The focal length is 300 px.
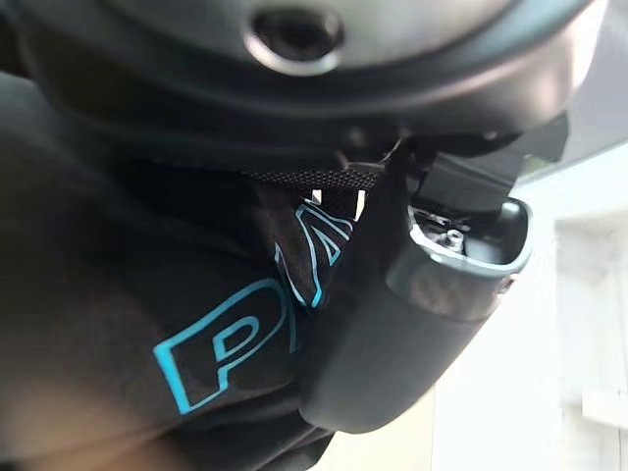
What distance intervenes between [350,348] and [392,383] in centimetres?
1.3

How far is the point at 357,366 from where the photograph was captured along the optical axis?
7.0cm

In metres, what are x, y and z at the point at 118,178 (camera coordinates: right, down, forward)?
(-0.051, -0.017, 0.072)

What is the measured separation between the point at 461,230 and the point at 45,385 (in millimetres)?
99

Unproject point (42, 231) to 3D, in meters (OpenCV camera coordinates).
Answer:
(-0.062, -0.003, 0.065)

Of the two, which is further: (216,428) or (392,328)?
(216,428)

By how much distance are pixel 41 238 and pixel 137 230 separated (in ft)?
0.060

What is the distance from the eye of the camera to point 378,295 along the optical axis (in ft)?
0.199

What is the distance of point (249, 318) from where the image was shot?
0.268ft

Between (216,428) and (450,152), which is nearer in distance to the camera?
(450,152)

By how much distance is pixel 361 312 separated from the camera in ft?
0.211

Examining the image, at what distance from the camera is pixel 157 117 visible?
0.054 meters

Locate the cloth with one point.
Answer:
(148, 294)

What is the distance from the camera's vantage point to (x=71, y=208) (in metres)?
0.068

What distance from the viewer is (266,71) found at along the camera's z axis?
47mm

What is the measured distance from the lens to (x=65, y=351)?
67 mm

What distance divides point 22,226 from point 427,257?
84 mm

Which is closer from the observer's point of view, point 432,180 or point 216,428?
point 432,180
